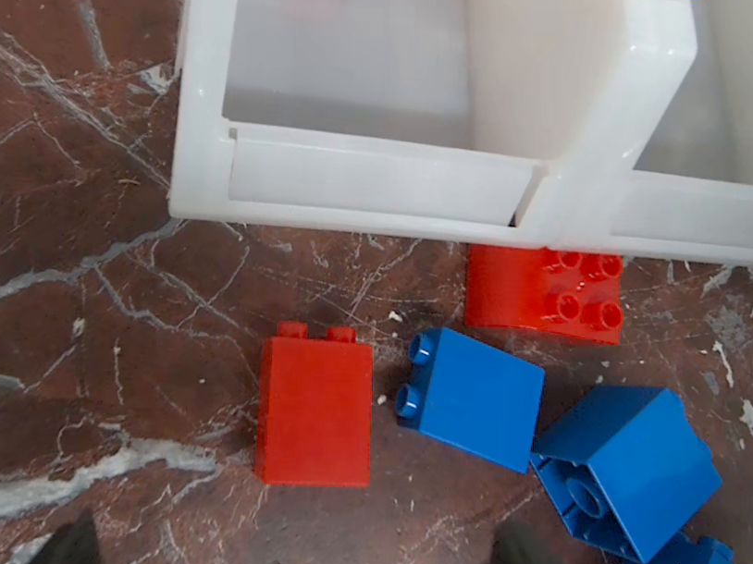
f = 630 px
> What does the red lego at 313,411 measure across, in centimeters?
3.4 centimeters.
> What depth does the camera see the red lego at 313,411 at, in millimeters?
184 millimeters.
